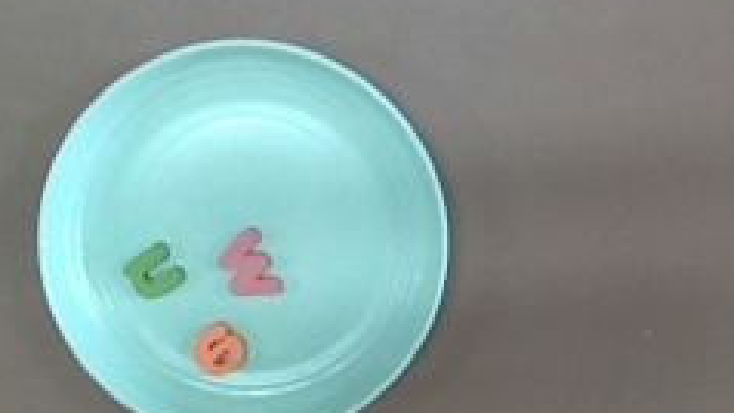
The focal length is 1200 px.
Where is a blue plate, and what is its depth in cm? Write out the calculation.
Pixel: (242, 208)
Edge pixels: (41, 241), (445, 241)
Size in pixels = 445 - 41 = 404 px
Real size ≈ 19.6 cm
Distance = focal length * real size / size in pixels = 1200 * 19.6 / 404 = 58.2 cm
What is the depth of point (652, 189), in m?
0.602
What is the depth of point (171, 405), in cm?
59.2
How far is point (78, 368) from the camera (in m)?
0.608
